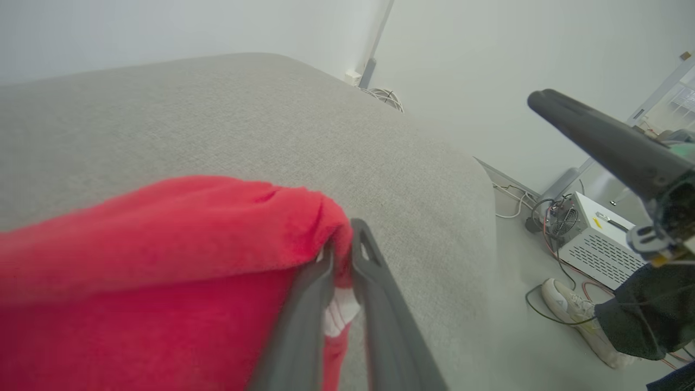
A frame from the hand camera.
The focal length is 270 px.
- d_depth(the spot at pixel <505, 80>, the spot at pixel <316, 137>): 0.771 m
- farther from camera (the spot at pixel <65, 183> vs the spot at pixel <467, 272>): the spot at pixel <467, 272>
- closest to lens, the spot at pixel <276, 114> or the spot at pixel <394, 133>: the spot at pixel <276, 114>
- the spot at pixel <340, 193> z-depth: 0.251 m
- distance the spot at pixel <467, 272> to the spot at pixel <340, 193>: 0.142 m
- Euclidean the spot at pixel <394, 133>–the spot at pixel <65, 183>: 0.371 m
